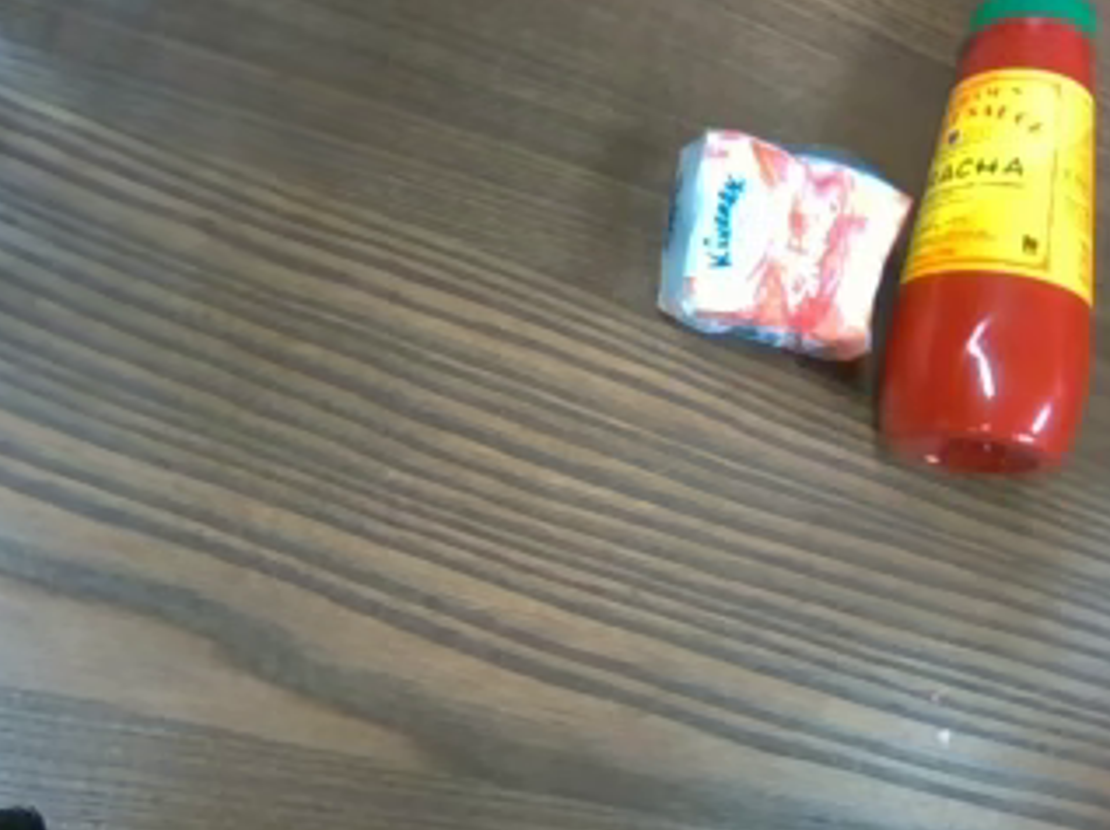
Prompt: Which direction, left or right, must x grow across the image so that the package seen at 789,218 gets a larger x than the bottle seen at 982,383?
Response: Left

Prompt: If the bottle seen at 982,383 were pushed toward the right edge of the photo, would it get horizontally farther from the package seen at 789,218?
Response: Yes

Prompt: If the robot must leave behind whichever item appears nearer the top of the photo, which of the package seen at 789,218 or the bottle seen at 982,383 does it take?
Response: The bottle

Prompt: Which side of the photo, top or bottom, should a crop start from so that the bottle seen at 982,383 disappears before the package seen at 789,218?
Response: Bottom

